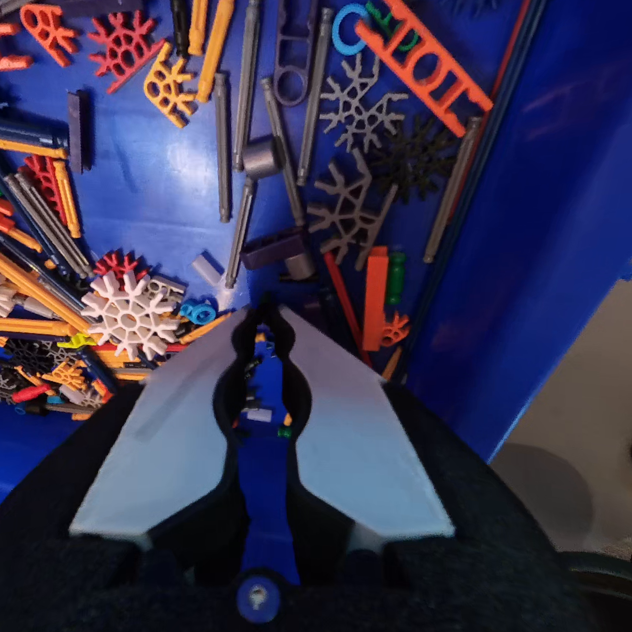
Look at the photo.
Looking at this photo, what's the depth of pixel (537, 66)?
10.1 centimetres
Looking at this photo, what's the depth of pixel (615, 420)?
17.4 centimetres
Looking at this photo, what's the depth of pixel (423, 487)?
7.1 centimetres
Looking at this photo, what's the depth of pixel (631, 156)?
7.3 centimetres
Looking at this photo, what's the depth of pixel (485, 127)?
11.2 centimetres
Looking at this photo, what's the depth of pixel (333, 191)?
12.3 centimetres
